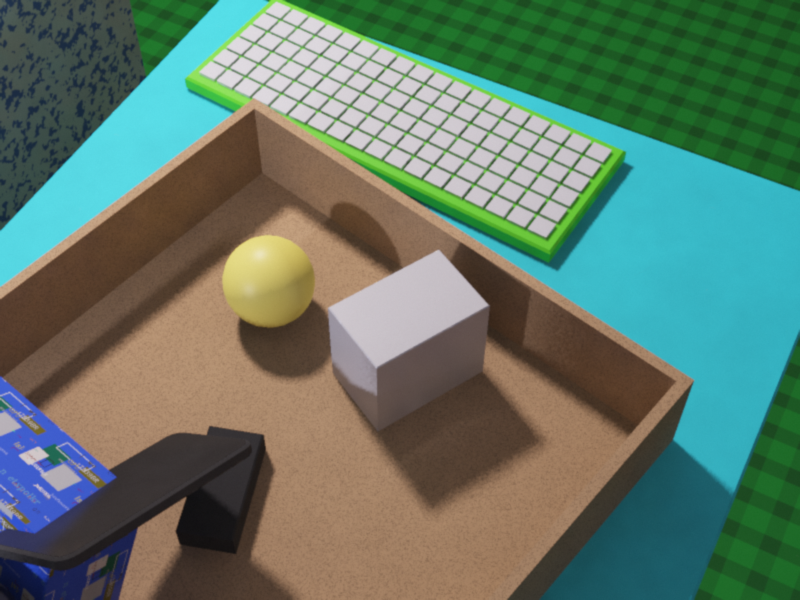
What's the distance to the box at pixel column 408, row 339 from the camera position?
0.798 meters.
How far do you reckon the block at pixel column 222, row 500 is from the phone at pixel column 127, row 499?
0.103 meters.
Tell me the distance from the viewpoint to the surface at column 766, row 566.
1.663 meters.
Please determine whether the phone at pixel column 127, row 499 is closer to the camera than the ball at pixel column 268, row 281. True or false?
True.
